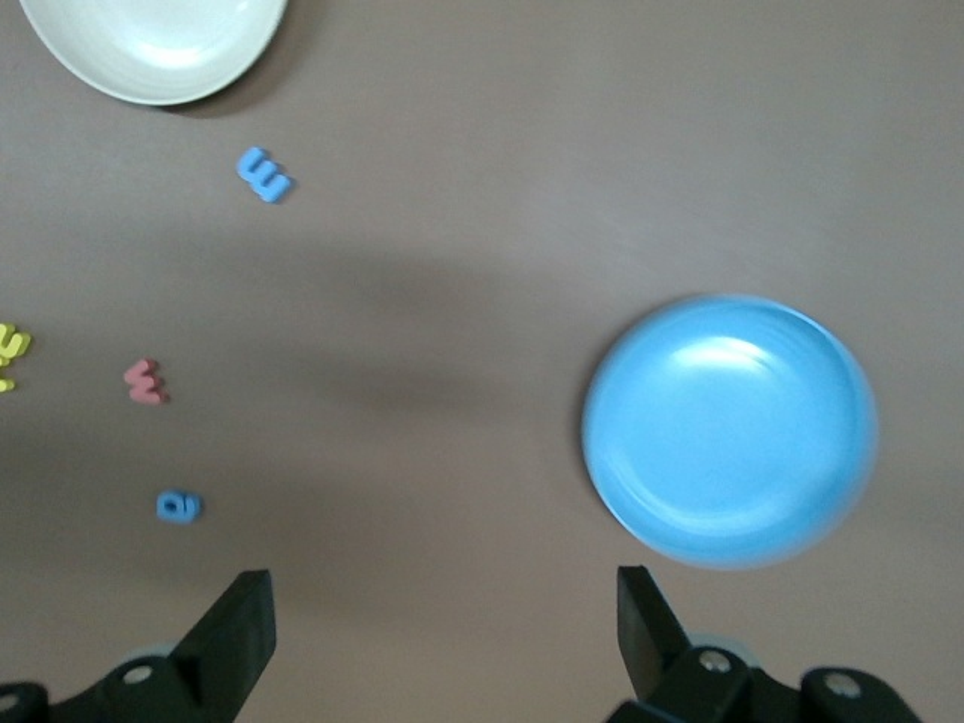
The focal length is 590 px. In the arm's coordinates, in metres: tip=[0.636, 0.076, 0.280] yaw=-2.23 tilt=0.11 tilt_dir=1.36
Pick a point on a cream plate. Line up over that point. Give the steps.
Cream plate: at (142, 51)
Spot straight below the gripper: (505, 381)
Offset right in the picture ≈ -0.259 m
Offset up in the picture ≈ 0.242 m
Picture right, in the arm's axes = (cos(yaw), sin(yaw)) = (cos(-2.23), sin(-2.23)) = (-0.612, -0.790)
Picture up, in the arm's axes = (-sin(yaw), cos(yaw)) = (0.790, -0.612)
Move = offset right × picture right + offset up × picture up = -0.259 × (-0.612, -0.790) + 0.242 × (0.790, -0.612) = (0.350, 0.057) m
Goal = tip + move = (0.636, 0.076) + (0.350, 0.057) = (0.986, 0.133) m
Distance to move = √(0.350² + 0.057²) = 0.355 m
Already lined up (within 0.02 m)? 0.355 ≥ 0.02, so no
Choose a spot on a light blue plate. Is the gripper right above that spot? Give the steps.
Light blue plate: at (731, 417)
Spot straight below the gripper: (505, 381)
Offset right in the picture ≈ 0.167 m
Offset up in the picture ≈ -0.026 m
Picture right, in the arm's axes = (cos(yaw), sin(yaw)) = (cos(-2.23), sin(-2.23)) = (-0.612, -0.790)
Picture up, in the arm's axes = (-sin(yaw), cos(yaw)) = (0.790, -0.612)
Move = offset right × picture right + offset up × picture up = 0.167 × (-0.612, -0.790) + (-0.026) × (0.790, -0.612) = (-0.123, -0.116) m
Goal = tip + move = (0.636, 0.076) + (-0.123, -0.116) = (0.513, -0.040) m
Distance to move = √((-0.123)² + (-0.116)²) = 0.169 m
Lined up (within 0.02 m)? 0.169 ≥ 0.02, so no
